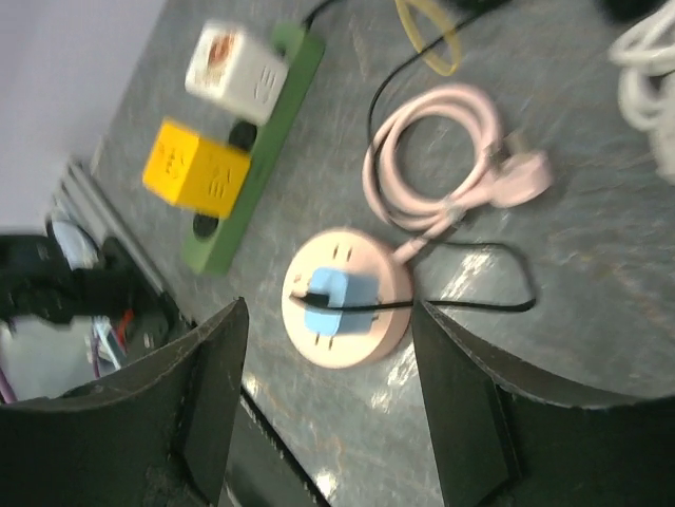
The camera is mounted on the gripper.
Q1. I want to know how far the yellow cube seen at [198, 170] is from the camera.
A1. roughly 337 millimeters

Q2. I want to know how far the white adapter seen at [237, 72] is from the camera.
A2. roughly 323 millimeters

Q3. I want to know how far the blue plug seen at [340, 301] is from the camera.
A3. roughly 250 millimeters

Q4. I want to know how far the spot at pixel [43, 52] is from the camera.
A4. roughly 567 millimeters

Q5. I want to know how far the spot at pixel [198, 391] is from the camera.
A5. roughly 94 millimeters

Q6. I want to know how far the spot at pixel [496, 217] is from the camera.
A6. roughly 274 millimeters

